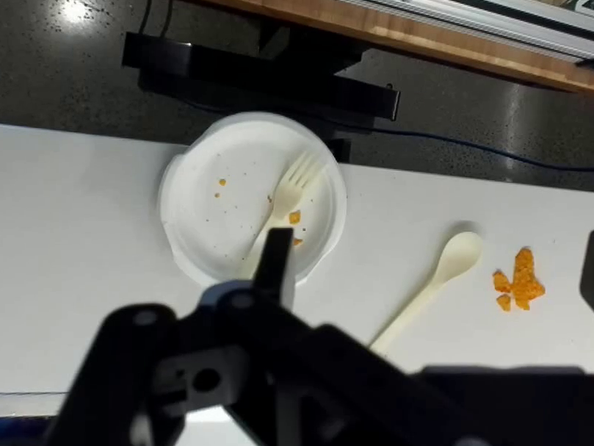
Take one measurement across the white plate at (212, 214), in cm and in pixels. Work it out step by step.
Physical size ≈ 15.0 cm
Opposite edges: (159, 202), (345, 194)
Size in the image = √((345 - 159)² + (202 - 194)²) = 186 px
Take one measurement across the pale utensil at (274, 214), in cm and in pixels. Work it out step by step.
Physical size ≈ 10.6 cm
Opposite edges: (243, 262), (314, 156)
Size in the image = √((314 - 243)² + (262 - 156)²) = 128 px
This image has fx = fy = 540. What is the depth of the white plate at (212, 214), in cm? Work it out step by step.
Distance = focal length × physical size / size in the image = 540 × 15.0 / 186 = 43.5 cm
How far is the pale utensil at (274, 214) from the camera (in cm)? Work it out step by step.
Distance = focal length × physical size / size in the image = 540 × 10.6 / 128 = 44.7 cm
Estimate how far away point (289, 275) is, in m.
0.143
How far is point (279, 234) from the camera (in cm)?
15.0
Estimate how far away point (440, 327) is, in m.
0.500
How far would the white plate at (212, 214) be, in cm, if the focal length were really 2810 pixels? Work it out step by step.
Distance = focal length × physical size / size in the image = 2810 × 15.0 / 186 = 226.6 cm
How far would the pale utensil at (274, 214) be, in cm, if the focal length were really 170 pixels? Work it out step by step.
Distance = focal length × physical size / size in the image = 170 × 10.6 / 128 = 14.1 cm
